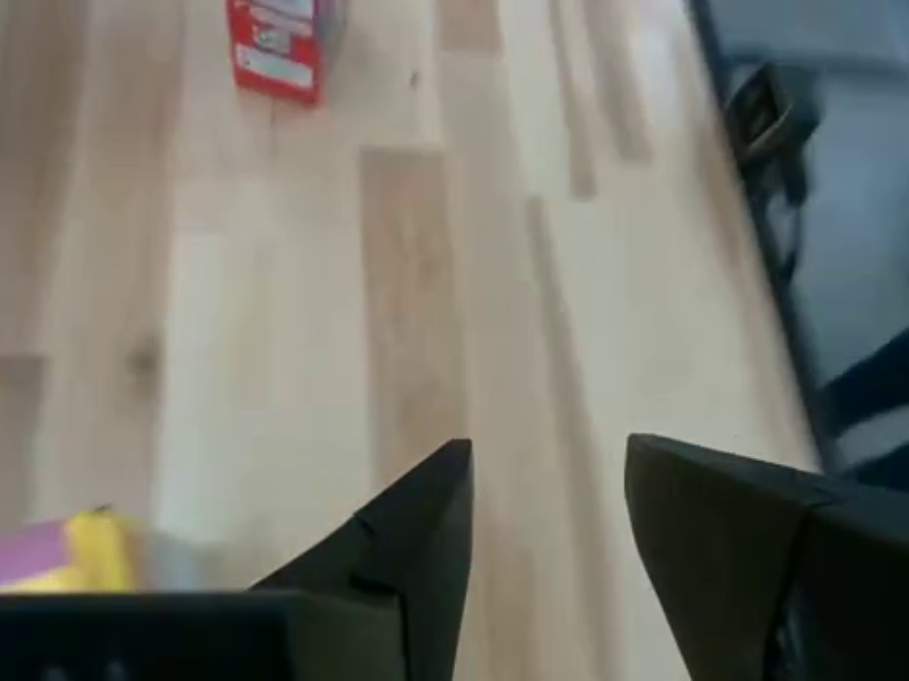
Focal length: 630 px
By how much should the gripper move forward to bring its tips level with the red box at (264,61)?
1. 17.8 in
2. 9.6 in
2. 9.6 in
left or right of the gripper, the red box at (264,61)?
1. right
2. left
2. left
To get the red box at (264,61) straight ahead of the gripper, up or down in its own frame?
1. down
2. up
2. up
